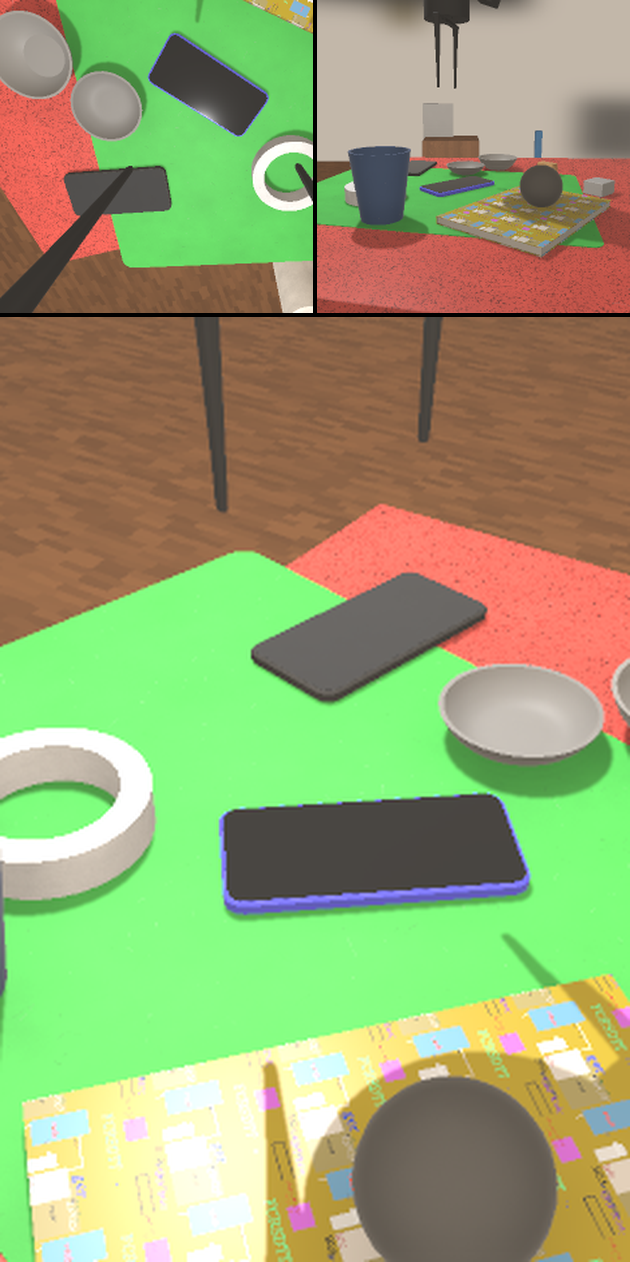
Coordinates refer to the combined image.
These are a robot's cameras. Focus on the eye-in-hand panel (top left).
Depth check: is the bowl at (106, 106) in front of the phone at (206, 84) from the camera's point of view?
no

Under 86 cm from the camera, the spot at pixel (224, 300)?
no

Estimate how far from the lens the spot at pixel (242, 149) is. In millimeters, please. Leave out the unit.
350

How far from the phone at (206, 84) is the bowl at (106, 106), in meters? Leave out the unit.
0.139

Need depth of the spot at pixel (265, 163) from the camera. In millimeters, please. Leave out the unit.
326

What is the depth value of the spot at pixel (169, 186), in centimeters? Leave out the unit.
40.5

